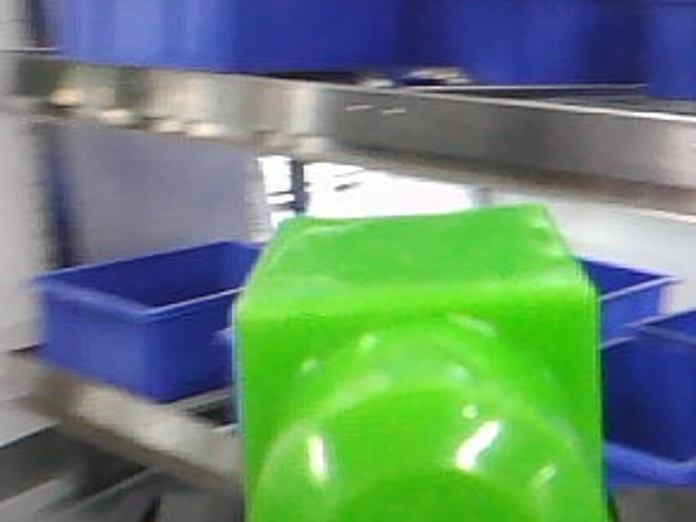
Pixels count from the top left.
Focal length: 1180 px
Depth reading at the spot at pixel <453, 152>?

Around 4.5 feet.

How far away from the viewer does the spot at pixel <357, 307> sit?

Around 0.3 feet.

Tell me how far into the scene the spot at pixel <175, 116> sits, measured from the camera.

Around 5.5 feet.

